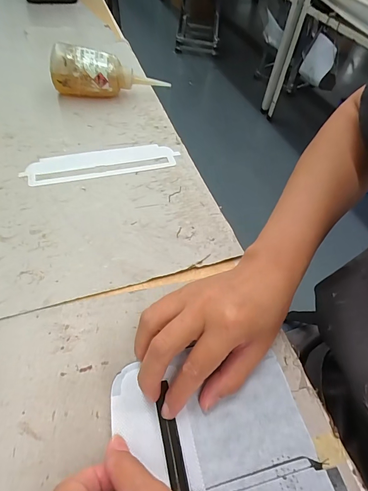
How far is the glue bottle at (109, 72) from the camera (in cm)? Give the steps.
Edge pixels: (50, 61), (170, 87)
True size ≈ 18.7 cm
Apparent size = sqrt((170 - 50)^2 + (87 - 61)^2) = 123 px
Focal length ≈ 310 px
Distance from the camera = focal length * true size / apparent size = 310 * 18.7 / 123 = 47.1 cm
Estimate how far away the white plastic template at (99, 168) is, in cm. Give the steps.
Edge pixels: (18, 175), (179, 152)
True size ≈ 20.8 cm
Apparent size = sqrt((179 - 18)^2 + (175 - 152)^2) = 163 px
Distance from the camera = focal length * true size / apparent size = 310 * 20.8 / 163 = 39.6 cm
